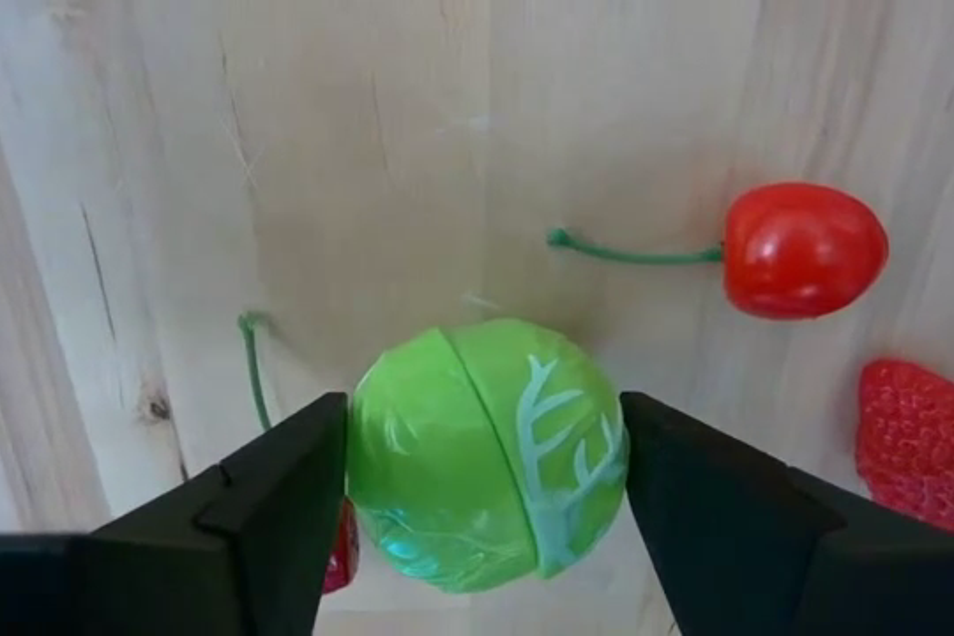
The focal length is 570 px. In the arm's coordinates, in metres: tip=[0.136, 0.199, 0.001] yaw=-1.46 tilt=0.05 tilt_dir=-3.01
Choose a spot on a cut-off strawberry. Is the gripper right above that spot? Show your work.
Cut-off strawberry: at (933, 440)
Spot straight below the gripper: (495, 423)
Error right in the picture ≈ 0.084 m
Error up in the picture ≈ -0.003 m
Picture right, in the arm's axes = (cos(yaw), sin(yaw)) = (cos(-1.46), sin(-1.46)) = (0.111, -0.994)
Picture up, in the arm's axes = (-sin(yaw), cos(yaw)) = (0.994, 0.111)
Move = error right * picture right + error up * picture up = 0.084 * (0.111, -0.994) + (-0.003) * (0.994, 0.111) = (0.006, -0.084) m
Goal = tip + move = (0.136, 0.199) + (0.006, -0.084) = (0.142, 0.115) m
Length of the move = sqrt(0.006^2 + (-0.084)^2) = 0.084 m
Lined up (within 0.02 m)? 0.084 >= 0.02, so no
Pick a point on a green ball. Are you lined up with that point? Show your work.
Green ball: at (488, 449)
Spot straight below the gripper: (495, 423)
Error right in the picture ≈ -0.002 m
Error up in the picture ≈ 0.007 m (measured in the arm's xy plane; from this camera angle, the point appears below the landing spot)
Picture right, in the arm's axes = (cos(yaw), sin(yaw)) = (cos(-1.46), sin(-1.46)) = (0.111, -0.994)
Picture up, in the arm's axes = (-sin(yaw), cos(yaw)) = (0.994, 0.111)
Move = error right * picture right + error up * picture up = -0.002 * (0.111, -0.994) + 0.007 * (0.994, 0.111) = (0.007, 0.003) m
Goal = tip + move = (0.136, 0.199) + (0.007, 0.003) = (0.143, 0.202) m
Length of the move = sqrt(0.007^2 + 0.003^2) = 0.008 m
Lined up (within 0.02 m)? 0.008 < 0.02, so yes
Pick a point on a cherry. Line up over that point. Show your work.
Cherry: at (806, 248)
Spot straight below the gripper: (495, 423)
Error right in the picture ≈ 0.049 m
Error up in the picture ≈ 0.035 m
Picture right, in the arm's axes = (cos(yaw), sin(yaw)) = (cos(-1.46), sin(-1.46)) = (0.111, -0.994)
Picture up, in the arm's axes = (-sin(yaw), cos(yaw)) = (0.994, 0.111)
Move = error right * picture right + error up * picture up = 0.049 * (0.111, -0.994) + 0.035 * (0.994, 0.111) = (0.040, -0.045) m
Goal = tip + move = (0.136, 0.199) + (0.040, -0.045) = (0.176, 0.154) m
Length of the move = sqrt(0.040^2 + (-0.045)^2) = 0.060 m
Lined up before the move (within 0.02 m)? 0.060 >= 0.02, so no
